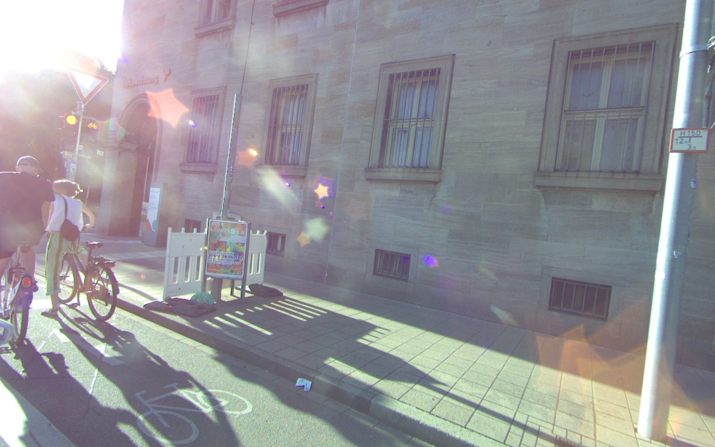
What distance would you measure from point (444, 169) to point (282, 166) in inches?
161

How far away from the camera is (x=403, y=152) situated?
25.9ft

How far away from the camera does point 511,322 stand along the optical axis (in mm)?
6309

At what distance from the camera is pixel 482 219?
6.67 metres

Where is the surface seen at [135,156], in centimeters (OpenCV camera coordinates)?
(-857, -284, 1408)

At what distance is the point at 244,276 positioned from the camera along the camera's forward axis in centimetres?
581

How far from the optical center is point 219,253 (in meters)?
5.77

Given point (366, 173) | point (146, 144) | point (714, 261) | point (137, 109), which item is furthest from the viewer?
point (146, 144)

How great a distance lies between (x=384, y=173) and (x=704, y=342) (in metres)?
5.61

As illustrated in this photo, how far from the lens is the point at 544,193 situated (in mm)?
6161

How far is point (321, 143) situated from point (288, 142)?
1140 millimetres

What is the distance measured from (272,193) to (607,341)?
7.58m

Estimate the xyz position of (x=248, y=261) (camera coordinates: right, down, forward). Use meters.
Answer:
(-1.76, 0.43, 5.85)

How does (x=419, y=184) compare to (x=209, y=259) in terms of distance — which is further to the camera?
(x=419, y=184)

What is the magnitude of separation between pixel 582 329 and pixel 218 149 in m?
9.74

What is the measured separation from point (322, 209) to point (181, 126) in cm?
627

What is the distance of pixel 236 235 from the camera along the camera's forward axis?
5797mm

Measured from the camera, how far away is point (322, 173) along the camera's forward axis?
28.2 feet

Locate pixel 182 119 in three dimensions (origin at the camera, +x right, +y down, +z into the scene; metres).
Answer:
(-5.59, -3.48, 11.61)

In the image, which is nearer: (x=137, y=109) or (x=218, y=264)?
(x=218, y=264)

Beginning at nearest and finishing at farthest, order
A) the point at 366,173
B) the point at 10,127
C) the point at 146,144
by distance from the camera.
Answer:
1. the point at 366,173
2. the point at 146,144
3. the point at 10,127

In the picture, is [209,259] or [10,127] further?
[10,127]

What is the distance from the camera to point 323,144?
8.66 m
